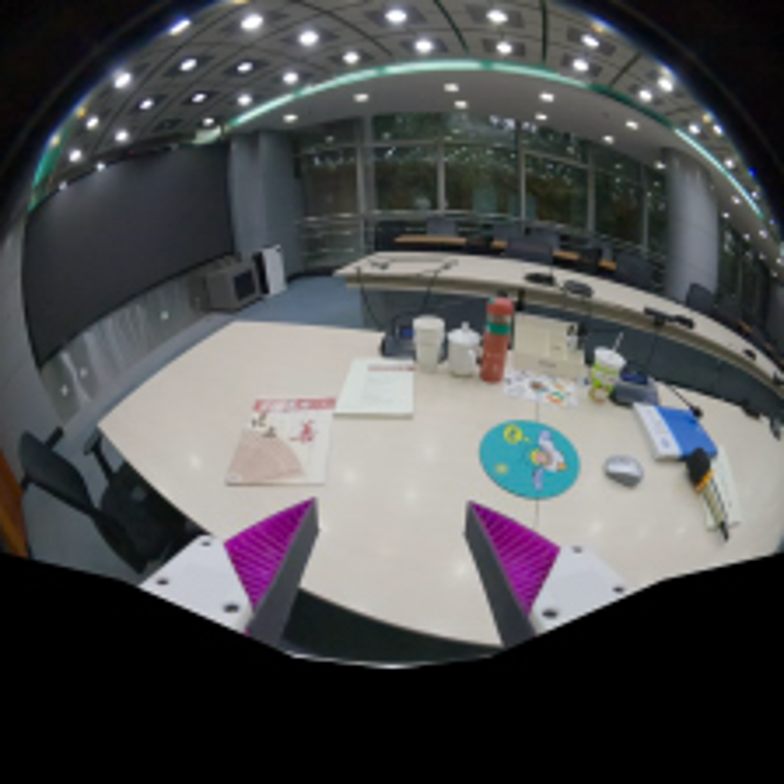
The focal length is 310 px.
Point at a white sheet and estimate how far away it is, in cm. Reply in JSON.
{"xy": [376, 390], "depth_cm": 77.3}
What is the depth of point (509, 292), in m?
1.73
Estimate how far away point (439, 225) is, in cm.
411.3
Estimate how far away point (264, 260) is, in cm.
398.3
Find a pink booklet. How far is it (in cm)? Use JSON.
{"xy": [285, 439], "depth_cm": 64.3}
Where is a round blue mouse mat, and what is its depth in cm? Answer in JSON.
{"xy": [530, 456], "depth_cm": 56.7}
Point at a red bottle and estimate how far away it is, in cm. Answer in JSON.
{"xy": [498, 337], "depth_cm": 72.8}
